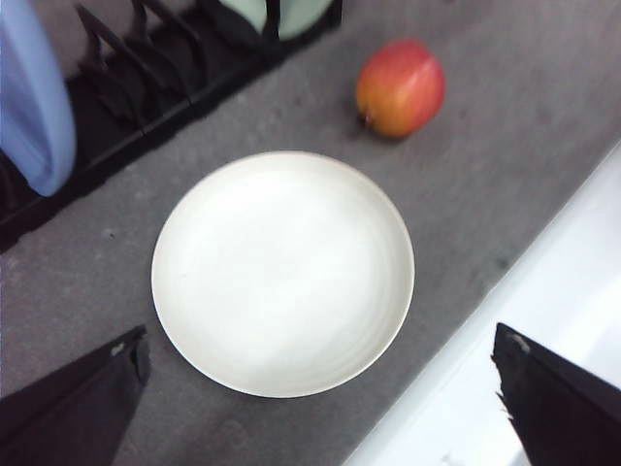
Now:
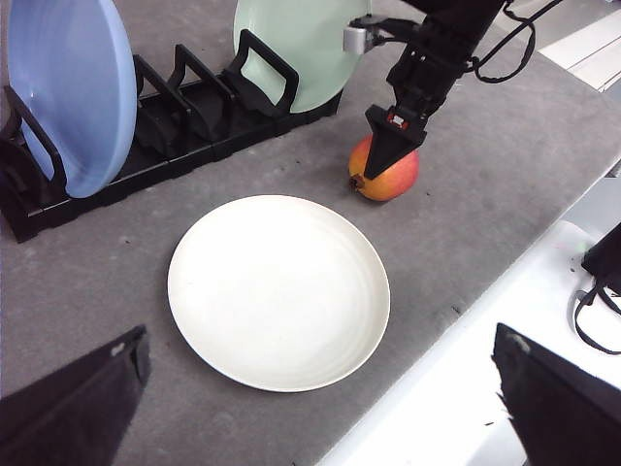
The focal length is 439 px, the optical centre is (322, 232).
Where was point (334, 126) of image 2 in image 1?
[338, 43]
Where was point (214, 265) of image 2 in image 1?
[207, 250]
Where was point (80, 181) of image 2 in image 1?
[46, 174]
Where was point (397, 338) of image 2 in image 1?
[428, 309]
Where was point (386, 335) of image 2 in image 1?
[414, 308]
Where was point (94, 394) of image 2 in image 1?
on the gripper
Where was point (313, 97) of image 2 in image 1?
[306, 12]
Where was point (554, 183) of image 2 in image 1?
out of view
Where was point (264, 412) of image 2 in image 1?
[276, 415]
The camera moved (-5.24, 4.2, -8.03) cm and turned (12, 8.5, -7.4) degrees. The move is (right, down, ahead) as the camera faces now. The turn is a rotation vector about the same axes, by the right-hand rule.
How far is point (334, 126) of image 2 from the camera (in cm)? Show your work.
Same point in image 1: (338, 43)
Lens distortion: small
With the camera's turn undone = (338, 43) rotated by (-12, -8.5, 7.4) degrees = (291, 143)
Disparity in x = 291 - 334 = -43 px
Pixels from centre = 291 - 322 = -31 px
Depth = (focal length * move right - pixels from centre * move ahead) / disparity = (439 * (-5.24) - (-31) * (-8.03)) / (-43) = (-2300.36 - 248.93) / (-43) = -2549.29 / (-43) = 59.3 cm
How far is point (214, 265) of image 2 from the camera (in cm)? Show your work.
Same point in image 1: (207, 250)
Lens distortion: small
With the camera's turn undone = (207, 250) rotated by (-12, -8.5, 7.4) degrees = (122, 327)
Disparity in x = 122 - 214 = -92 px
Pixels from centre = 122 - 322 = -200 px
Depth = (focal length * move right - pixels from centre * move ahead) / disparity = (439 * (-5.24) - (-200) * (-8.03)) / (-92) = (-2300.36 - 1606) / (-92) = -3906.36 / (-92) = 42.5 cm
